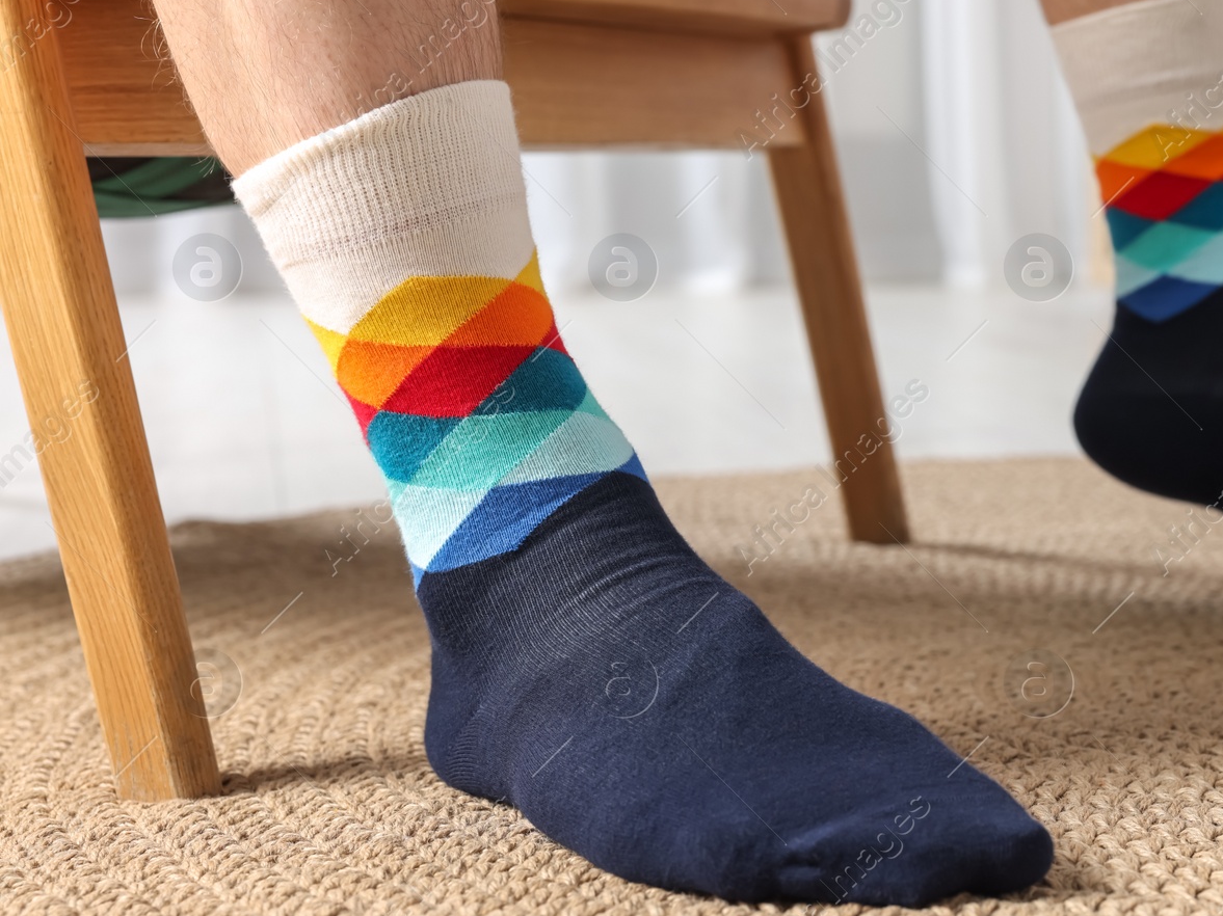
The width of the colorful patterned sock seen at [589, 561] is 0.10 m.
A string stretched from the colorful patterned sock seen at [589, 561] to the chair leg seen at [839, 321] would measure 0.53 m.
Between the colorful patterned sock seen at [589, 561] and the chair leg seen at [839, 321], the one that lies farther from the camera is the chair leg.
